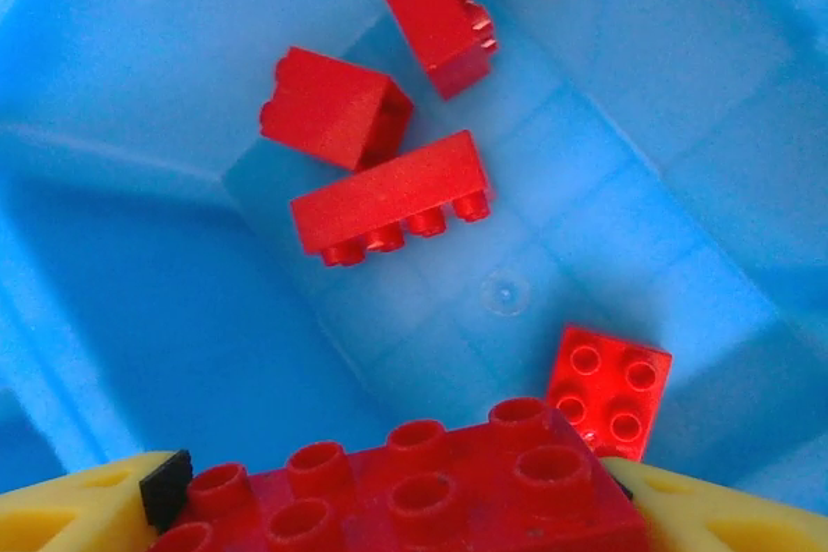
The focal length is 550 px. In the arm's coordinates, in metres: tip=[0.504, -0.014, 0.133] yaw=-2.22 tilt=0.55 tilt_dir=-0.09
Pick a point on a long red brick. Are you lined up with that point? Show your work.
Long red brick: pixel (396, 537)
Spot straight below the gripper: (387, 481)
Error right in the picture ≈ 0.009 m
Error up in the picture ≈ 0.004 m
Picture right, in the arm's axes = (cos(yaw), sin(yaw)) = (cos(-2.22), sin(-2.22)) = (-0.605, -0.797)
Picture up, in the arm's axes = (-sin(yaw), cos(yaw)) = (0.797, -0.605)
Move = error right × picture right + error up × picture up = 0.009 × (-0.605, -0.797) + 0.004 × (0.797, -0.605) = (-0.002, -0.010) m
Target = tip + move = (0.504, -0.014) + (-0.002, -0.010) = (0.502, -0.024) m
Distance to move = √((-0.002)² + (-0.010)²) = 0.010 m
Lined up (within 0.02 m)? 0.010 < 0.02, so yes
